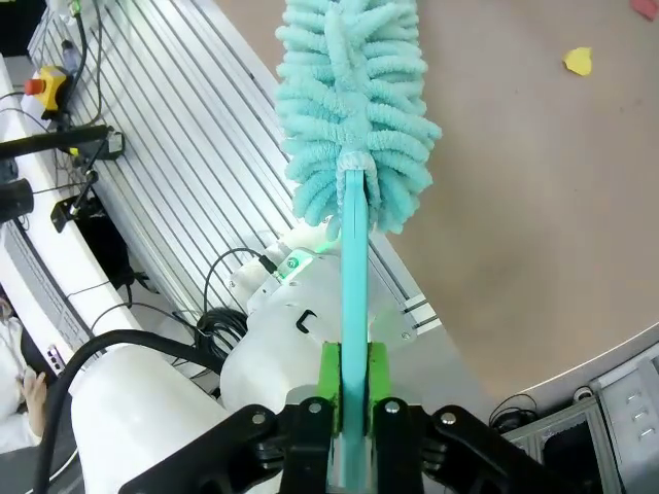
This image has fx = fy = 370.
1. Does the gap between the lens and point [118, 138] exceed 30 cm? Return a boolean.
True
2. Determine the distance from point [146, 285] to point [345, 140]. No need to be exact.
That's roughly 72 cm.
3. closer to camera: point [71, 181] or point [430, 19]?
Point [430, 19] sits closer.
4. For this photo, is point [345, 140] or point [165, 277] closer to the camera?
Should be point [345, 140].
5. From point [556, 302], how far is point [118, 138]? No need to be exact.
72 cm or so.
